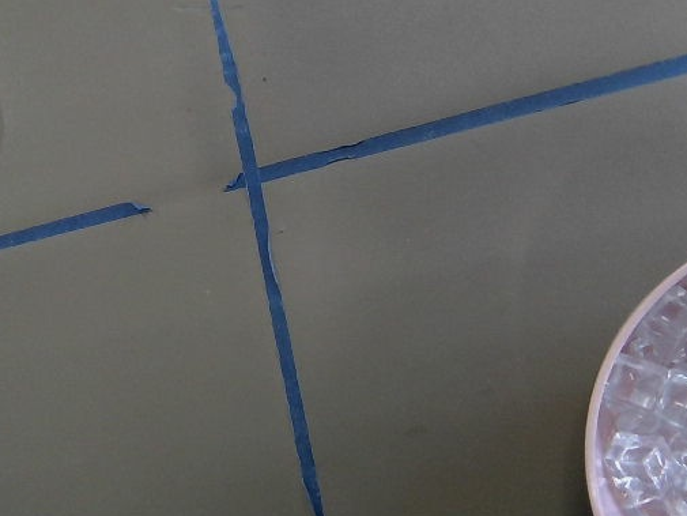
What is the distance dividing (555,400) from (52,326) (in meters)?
0.331

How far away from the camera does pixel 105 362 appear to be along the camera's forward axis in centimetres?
42.2

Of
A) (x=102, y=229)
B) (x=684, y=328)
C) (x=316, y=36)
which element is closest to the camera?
(x=684, y=328)

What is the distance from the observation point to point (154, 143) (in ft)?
1.346

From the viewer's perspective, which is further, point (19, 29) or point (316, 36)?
point (19, 29)

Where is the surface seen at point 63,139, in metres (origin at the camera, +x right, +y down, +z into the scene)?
(-0.193, -0.082, 0.426)

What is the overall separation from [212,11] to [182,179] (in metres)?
0.108

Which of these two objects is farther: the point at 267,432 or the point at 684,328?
the point at 267,432

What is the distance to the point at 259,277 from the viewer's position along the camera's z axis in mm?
396

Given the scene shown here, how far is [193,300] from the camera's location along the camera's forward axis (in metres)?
0.406

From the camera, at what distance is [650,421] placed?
0.301m

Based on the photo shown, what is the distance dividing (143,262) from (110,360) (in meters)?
0.071

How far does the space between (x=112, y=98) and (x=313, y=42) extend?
143 mm

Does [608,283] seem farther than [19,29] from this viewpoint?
No

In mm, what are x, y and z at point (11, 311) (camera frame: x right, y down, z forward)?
(-236, 38, 438)

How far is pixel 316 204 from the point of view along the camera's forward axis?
387 millimetres

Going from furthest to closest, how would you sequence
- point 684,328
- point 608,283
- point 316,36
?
point 316,36, point 608,283, point 684,328

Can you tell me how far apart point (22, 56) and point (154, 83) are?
0.106 m

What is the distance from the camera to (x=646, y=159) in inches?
13.61

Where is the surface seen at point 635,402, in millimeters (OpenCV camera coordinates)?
(138, 68, 302)

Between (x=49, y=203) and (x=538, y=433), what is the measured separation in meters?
0.349

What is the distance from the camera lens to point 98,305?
42.2 cm

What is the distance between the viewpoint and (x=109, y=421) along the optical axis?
0.422m
